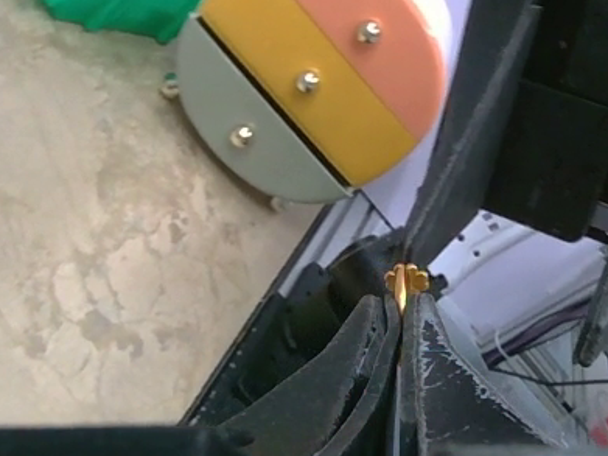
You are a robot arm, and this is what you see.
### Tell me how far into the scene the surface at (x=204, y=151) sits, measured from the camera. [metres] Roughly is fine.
0.69 metres, roughly.

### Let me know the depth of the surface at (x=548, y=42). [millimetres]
About 214 millimetres from the camera.

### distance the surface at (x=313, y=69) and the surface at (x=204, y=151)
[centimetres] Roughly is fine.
Around 15 centimetres, point to point.

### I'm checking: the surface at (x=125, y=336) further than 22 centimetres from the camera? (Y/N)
Y

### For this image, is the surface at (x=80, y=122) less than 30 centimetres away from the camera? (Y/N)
N

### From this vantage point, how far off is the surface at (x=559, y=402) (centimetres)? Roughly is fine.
97 centimetres.

